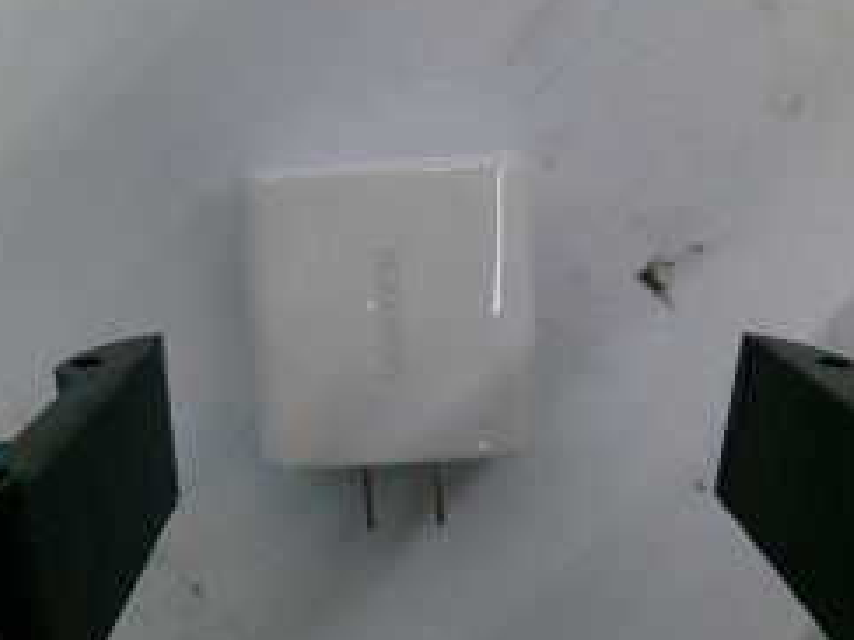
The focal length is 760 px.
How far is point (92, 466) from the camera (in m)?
0.085
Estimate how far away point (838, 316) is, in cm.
14.6
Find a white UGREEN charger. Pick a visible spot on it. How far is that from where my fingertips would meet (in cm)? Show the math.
Where the fingertips would meet: at (449, 387), depth ≈ 11.2 cm
White UGREEN charger: at (390, 243), depth ≈ 11.9 cm
Ahead = object depth − fingertip depth = 11.9 − 11.2 = 0.7 cm
Right of the fingertips ≈ -0.9 cm
Down from the fingertips ≈ -2.3 cm
Total distance = √(ahead² + right² + down²) = √(0.7² + (-0.9)² + (-2.3)²) = 2.6 cm
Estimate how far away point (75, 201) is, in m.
0.144
